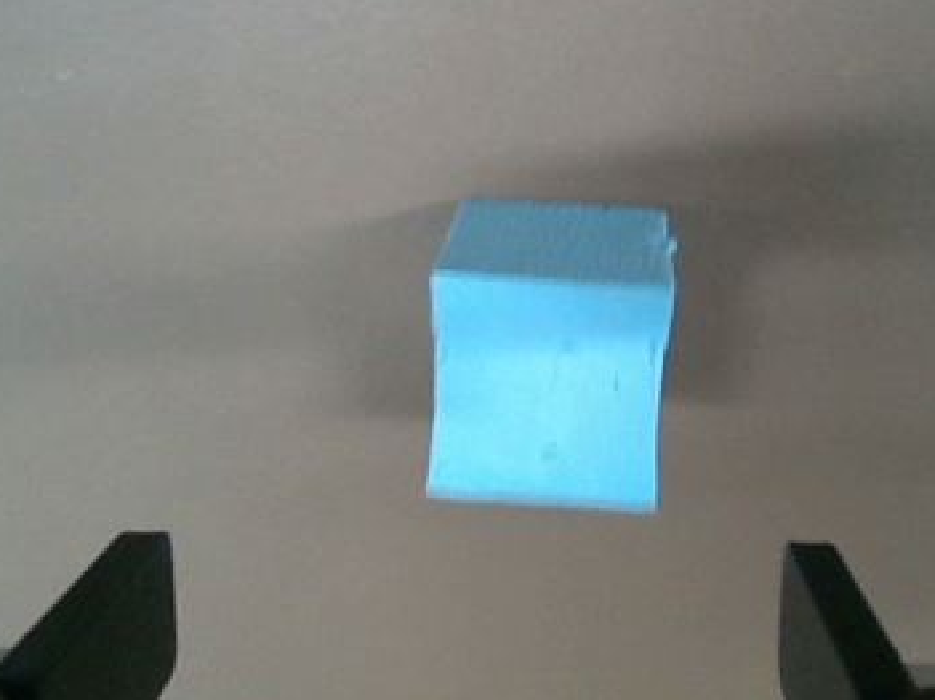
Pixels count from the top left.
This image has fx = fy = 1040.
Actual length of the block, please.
8 cm.
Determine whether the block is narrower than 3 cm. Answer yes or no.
No.
